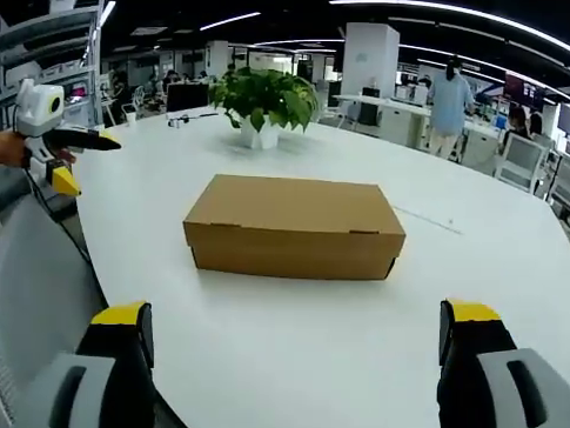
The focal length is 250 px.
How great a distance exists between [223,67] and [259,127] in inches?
245.04

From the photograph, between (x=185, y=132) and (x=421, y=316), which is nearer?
(x=421, y=316)

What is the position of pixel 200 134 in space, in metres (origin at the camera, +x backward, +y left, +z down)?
(-1.036, 0.387, -0.354)

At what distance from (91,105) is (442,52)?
6918 millimetres

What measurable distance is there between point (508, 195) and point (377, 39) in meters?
5.410

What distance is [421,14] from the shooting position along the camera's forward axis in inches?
121.81

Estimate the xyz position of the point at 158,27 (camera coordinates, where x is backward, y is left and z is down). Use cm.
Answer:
(-417.6, 320.2, -446.4)

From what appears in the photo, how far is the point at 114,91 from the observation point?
431.5 centimetres

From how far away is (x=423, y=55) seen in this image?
478.0 cm

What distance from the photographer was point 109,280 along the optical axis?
31.4 cm

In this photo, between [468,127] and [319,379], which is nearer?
[319,379]

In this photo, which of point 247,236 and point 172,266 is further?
point 172,266

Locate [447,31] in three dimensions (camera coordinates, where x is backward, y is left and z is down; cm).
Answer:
(-341.3, -354.3, -395.3)

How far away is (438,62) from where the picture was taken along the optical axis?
4639 mm

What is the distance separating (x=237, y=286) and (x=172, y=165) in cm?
54.6

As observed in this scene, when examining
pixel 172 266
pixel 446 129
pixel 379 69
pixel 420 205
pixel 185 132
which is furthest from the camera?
pixel 379 69

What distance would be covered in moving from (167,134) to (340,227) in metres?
1.054

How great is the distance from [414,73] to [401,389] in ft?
23.280

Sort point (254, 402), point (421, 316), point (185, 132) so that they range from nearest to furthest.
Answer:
1. point (254, 402)
2. point (421, 316)
3. point (185, 132)

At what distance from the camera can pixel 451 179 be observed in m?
0.713

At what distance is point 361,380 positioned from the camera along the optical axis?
220 millimetres

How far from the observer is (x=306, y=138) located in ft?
3.301

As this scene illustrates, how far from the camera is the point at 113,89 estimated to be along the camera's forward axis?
429.1 cm
